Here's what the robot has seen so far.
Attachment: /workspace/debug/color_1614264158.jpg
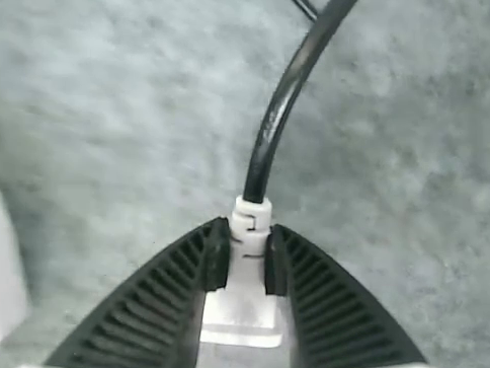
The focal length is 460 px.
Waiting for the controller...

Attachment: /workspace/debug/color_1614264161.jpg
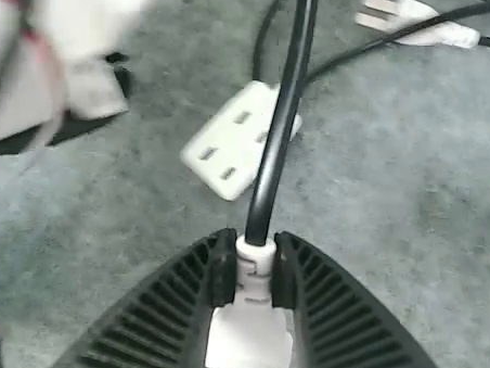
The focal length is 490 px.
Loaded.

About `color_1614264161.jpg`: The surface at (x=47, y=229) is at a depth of 24.1 cm.
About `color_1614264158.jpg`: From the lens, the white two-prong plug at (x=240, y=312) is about 12.7 cm away.
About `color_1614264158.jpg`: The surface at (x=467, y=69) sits 13.6 cm from the camera.
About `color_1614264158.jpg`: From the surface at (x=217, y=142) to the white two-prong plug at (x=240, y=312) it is 5.4 cm.
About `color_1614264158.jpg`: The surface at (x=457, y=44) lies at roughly 13.5 cm from the camera.
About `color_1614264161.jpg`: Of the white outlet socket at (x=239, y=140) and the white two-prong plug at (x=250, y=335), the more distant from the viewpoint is the white outlet socket.
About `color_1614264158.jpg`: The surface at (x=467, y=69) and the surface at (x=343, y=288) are 8.3 cm apart.
